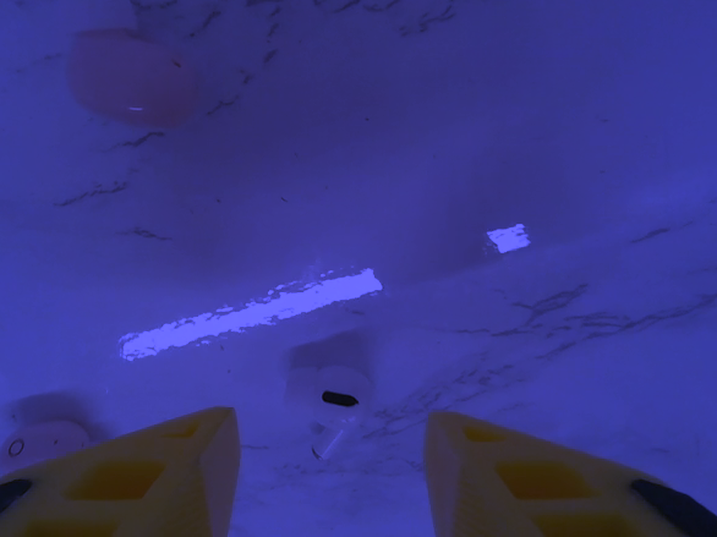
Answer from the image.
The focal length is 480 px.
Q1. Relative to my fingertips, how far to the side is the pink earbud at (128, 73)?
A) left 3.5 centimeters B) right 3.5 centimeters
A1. A

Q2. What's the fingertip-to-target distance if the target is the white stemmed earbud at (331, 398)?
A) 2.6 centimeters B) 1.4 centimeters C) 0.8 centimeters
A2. A

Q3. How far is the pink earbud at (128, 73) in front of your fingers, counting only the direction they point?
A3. 1.5 centimeters

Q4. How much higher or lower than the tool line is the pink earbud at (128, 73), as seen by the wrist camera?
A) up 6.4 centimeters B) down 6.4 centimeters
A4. A

